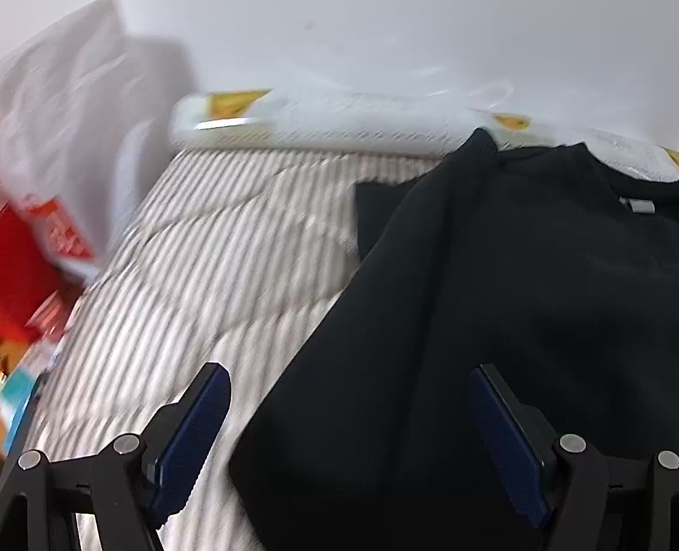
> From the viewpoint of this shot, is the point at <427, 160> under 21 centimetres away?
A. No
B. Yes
A
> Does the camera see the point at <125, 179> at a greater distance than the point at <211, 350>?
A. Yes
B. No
A
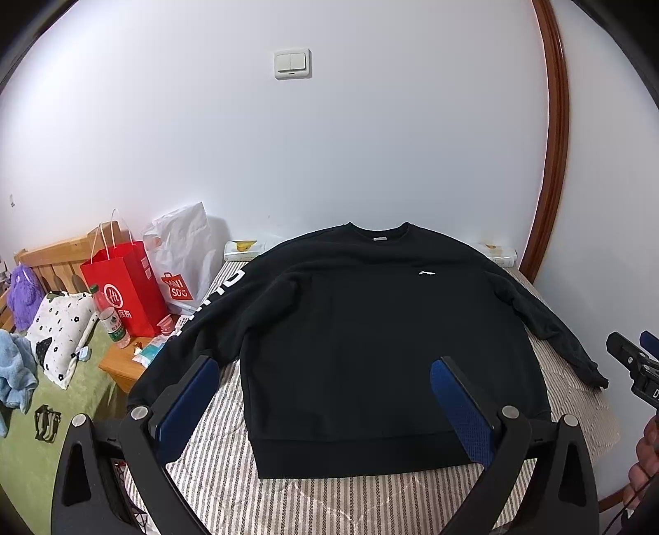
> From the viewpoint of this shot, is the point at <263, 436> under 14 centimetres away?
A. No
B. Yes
A
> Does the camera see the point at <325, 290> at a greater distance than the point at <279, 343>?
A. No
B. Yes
B
